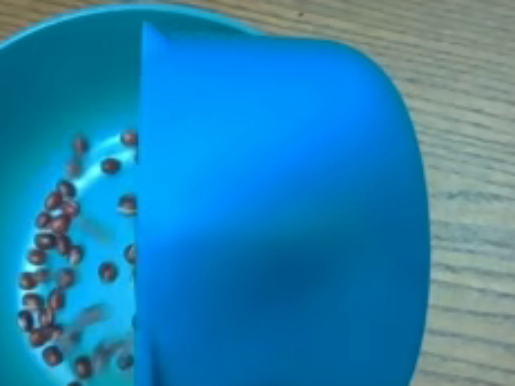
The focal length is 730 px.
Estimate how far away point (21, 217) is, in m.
0.279
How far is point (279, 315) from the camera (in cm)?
9.3
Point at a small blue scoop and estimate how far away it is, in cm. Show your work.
Pixel: (282, 228)
Endpoints: (136, 240), (428, 248)
Size in pixels = √((428 - 136)² + (248 - 240)²) = 292 px
True size ≈ 4.0 cm
Depth = focal length · true size / size in pixels = 730 · 4.0 / 292 = 10.0 cm
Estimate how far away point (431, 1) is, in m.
0.300
